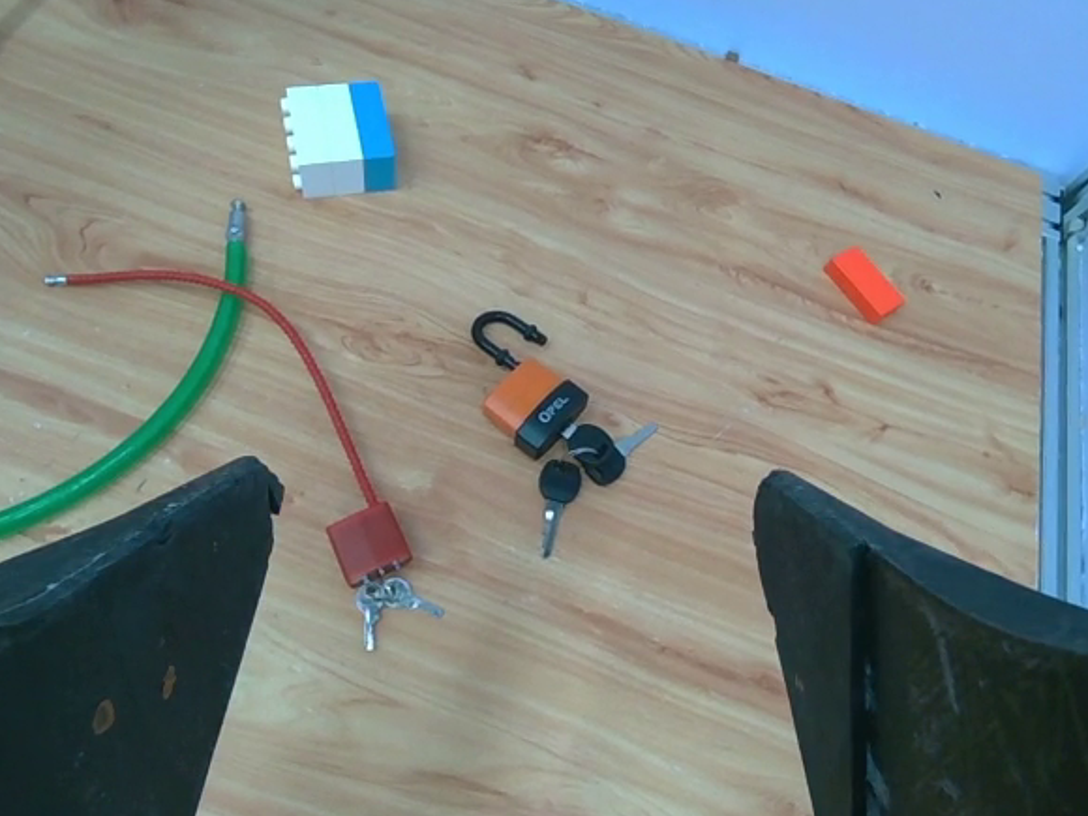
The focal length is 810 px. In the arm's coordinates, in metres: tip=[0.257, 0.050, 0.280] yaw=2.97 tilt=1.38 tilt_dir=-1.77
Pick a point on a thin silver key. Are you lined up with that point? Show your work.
Thin silver key: pixel (400, 591)
Where the gripper would land if lowered straight down: (439, 689)
Error right in the picture ~ -0.022 m
Error up in the picture ~ 0.045 m
Picture right, in the arm's axes = (cos(yaw), sin(yaw)) = (cos(2.97), sin(2.97)) = (-0.985, 0.171)
Picture up, in the arm's axes = (-sin(yaw), cos(yaw)) = (-0.171, -0.985)
Move = error right * picture right + error up * picture up = -0.022 * (-0.985, 0.171) + 0.045 * (-0.171, -0.985) = (0.014, -0.048) m
New position = tip + move = (0.257, 0.050) + (0.014, -0.048) = (0.271, 0.002) m
Length of the move = sqrt(0.014**2 + (-0.048)**2) = 0.050 m
Lined up (within 0.02 m)? 0.050 >= 0.02, so no
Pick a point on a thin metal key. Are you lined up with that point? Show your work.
Thin metal key: pixel (559, 473)
Where the gripper would land if lowered straight down: (439, 689)
Error right in the picture ~ 0.058 m
Error up in the picture ~ 0.112 m
Picture right, in the arm's axes = (cos(yaw), sin(yaw)) = (cos(2.97), sin(2.97)) = (-0.985, 0.171)
Picture up, in the arm's axes = (-sin(yaw), cos(yaw)) = (-0.171, -0.985)
Move = error right * picture right + error up * picture up = 0.058 * (-0.985, 0.171) + 0.112 * (-0.171, -0.985) = (-0.076, -0.100) m
New position = tip + move = (0.257, 0.050) + (-0.076, -0.100) = (0.181, -0.050) m
Length of the move = sqrt((-0.076)**2 + (-0.100)**2) = 0.126 m
Lined up (within 0.02 m)? 0.126 >= 0.02, so no
